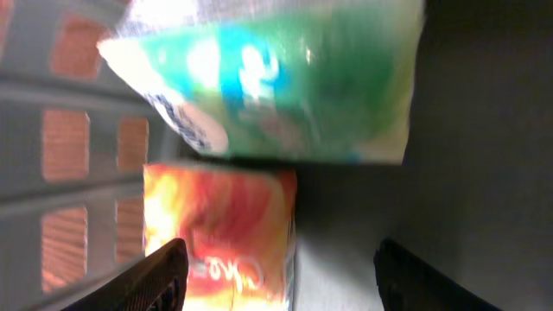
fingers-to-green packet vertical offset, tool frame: Up: 2.3 inches.
